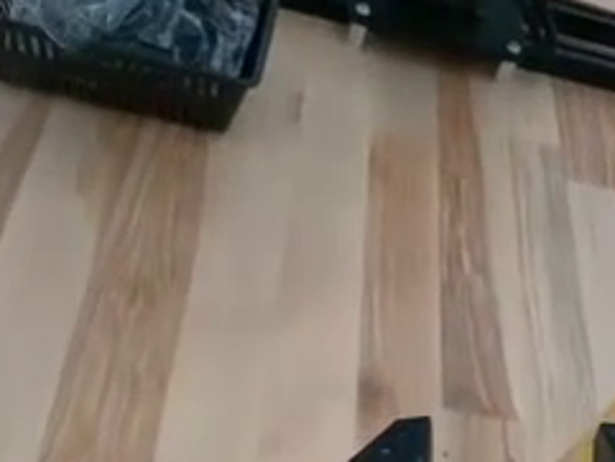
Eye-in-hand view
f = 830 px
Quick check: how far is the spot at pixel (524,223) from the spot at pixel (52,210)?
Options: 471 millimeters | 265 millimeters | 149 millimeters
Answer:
265 millimeters
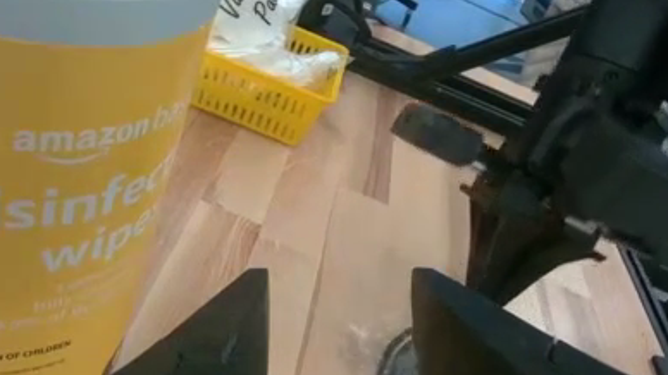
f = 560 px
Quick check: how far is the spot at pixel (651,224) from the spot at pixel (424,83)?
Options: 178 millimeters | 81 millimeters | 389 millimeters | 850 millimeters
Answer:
389 millimeters
